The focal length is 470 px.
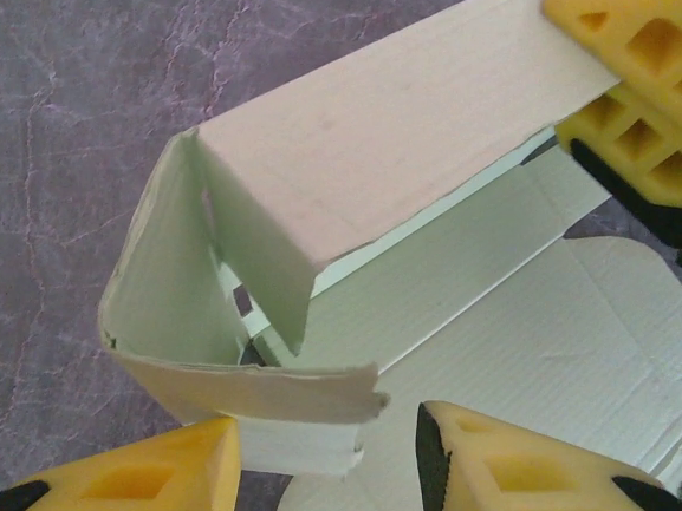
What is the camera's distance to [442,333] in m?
0.192

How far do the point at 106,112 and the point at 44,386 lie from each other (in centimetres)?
10.3

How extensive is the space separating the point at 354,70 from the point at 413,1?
164mm

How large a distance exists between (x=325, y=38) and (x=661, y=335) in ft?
0.678

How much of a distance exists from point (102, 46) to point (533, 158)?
196 mm

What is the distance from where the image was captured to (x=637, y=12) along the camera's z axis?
9.4cm

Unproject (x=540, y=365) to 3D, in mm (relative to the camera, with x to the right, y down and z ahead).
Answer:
(85, 47, 200)

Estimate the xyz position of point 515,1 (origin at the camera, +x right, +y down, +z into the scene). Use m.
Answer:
(0.040, -0.058, 0.106)

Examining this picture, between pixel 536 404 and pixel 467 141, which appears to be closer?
pixel 467 141

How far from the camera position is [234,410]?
83 millimetres

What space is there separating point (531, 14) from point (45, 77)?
0.171 meters

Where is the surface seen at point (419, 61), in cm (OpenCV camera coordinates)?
(1.6, -4.0, 9.7)

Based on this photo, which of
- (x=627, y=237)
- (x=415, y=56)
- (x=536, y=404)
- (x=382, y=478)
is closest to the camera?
(x=415, y=56)

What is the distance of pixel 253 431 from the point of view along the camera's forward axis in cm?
9.4

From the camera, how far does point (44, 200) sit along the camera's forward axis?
0.163m

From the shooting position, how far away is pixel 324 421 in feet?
0.271

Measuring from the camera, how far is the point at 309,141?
0.086 m

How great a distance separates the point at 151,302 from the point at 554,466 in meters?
0.072

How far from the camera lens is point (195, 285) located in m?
0.105

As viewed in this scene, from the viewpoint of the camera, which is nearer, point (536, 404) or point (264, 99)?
point (264, 99)

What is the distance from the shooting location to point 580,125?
0.121 metres

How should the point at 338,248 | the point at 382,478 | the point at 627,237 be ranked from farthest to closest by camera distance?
the point at 627,237 → the point at 382,478 → the point at 338,248

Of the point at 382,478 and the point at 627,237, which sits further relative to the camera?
the point at 627,237
